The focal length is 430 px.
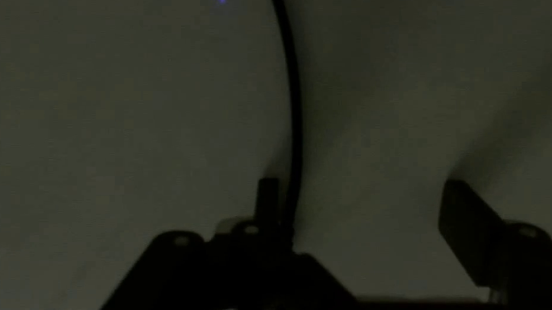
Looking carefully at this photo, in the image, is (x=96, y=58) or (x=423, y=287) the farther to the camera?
(x=423, y=287)

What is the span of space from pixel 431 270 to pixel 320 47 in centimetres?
10.4

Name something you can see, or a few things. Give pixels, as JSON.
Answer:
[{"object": "thin black cable", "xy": [294, 99]}]

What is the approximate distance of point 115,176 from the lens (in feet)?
0.544

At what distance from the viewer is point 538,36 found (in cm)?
15.0

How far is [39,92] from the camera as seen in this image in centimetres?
15.6

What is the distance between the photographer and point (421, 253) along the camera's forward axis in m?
0.178

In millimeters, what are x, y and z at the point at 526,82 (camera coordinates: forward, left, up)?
(155, -91, 26)

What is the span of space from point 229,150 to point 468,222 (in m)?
0.088

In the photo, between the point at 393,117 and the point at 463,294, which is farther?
the point at 463,294

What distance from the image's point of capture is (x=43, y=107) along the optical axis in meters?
0.157

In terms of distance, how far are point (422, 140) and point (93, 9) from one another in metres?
0.125

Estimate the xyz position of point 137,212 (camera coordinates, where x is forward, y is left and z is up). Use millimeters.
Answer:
(171, 54, -23)

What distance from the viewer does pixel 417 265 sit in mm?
180

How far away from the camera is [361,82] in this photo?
0.509 ft

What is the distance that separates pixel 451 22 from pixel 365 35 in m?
0.030

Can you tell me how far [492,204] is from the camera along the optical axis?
0.559 feet
